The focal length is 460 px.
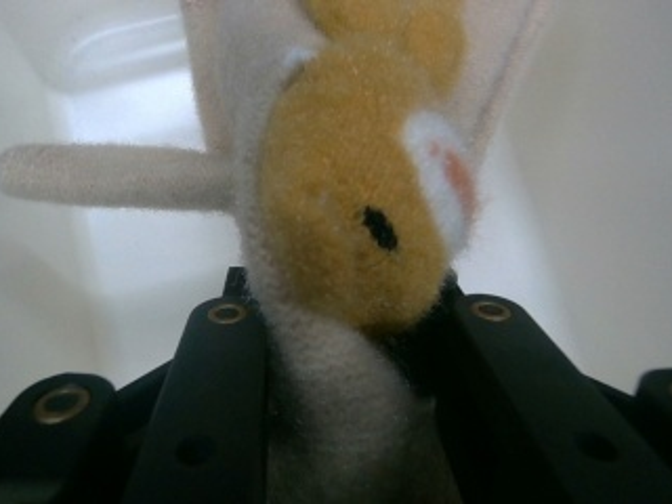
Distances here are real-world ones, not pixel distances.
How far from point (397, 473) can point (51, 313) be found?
13.5cm

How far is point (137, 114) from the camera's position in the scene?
178 millimetres

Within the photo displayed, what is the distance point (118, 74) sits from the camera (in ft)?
0.578

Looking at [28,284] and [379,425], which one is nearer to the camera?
[379,425]

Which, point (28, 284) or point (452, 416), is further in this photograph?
point (28, 284)

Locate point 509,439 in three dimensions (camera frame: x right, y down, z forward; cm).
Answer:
(2.1, 2.3, 5.6)

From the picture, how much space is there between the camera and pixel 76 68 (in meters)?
0.171

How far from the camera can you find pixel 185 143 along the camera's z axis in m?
0.179

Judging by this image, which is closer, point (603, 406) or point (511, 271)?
point (603, 406)

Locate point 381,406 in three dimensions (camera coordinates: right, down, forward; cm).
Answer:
(0.7, 2.5, 7.6)

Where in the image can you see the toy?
[349,225]

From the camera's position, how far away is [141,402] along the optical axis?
0.216ft

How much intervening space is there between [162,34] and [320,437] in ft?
0.558

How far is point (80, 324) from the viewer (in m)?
0.164

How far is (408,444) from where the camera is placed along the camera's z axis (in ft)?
0.256

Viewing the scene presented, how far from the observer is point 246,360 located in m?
0.066

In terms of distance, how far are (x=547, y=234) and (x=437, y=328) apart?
0.431 feet

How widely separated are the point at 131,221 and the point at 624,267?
0.187m
